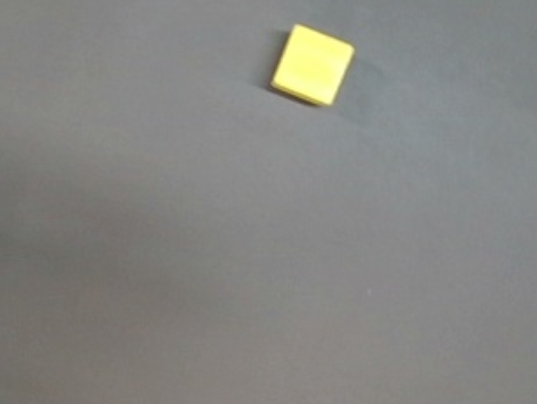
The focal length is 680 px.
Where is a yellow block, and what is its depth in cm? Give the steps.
Location: (315, 62)
Endpoints: (300, 96), (325, 34)
Size in pixels = √((325 − 300)² + (96 − 34)²) = 67 px
Actual size ≈ 5.0 cm
Depth = focal length × actual size ÷ size in pixels = 680 × 5.0 ÷ 67 = 50.7 cm
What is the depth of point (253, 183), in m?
0.596
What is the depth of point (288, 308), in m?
0.615
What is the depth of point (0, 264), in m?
0.619
